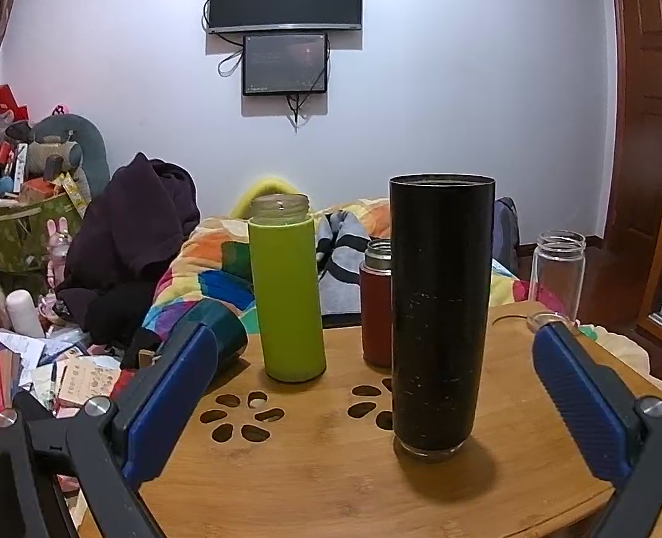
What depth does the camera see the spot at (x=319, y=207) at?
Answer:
191.7 centimetres
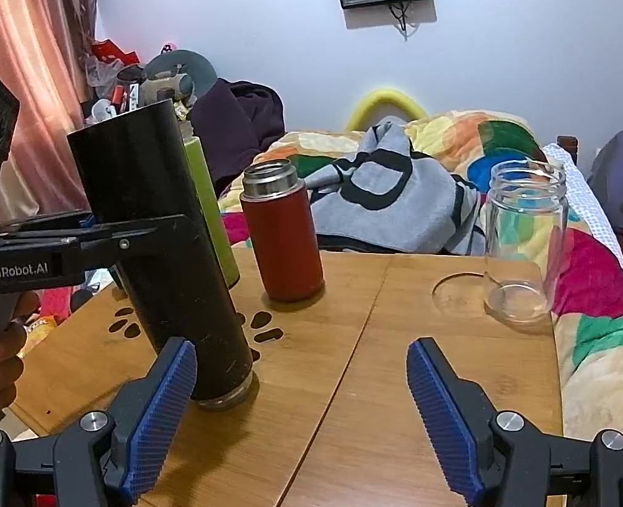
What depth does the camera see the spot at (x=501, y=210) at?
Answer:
25.4 centimetres
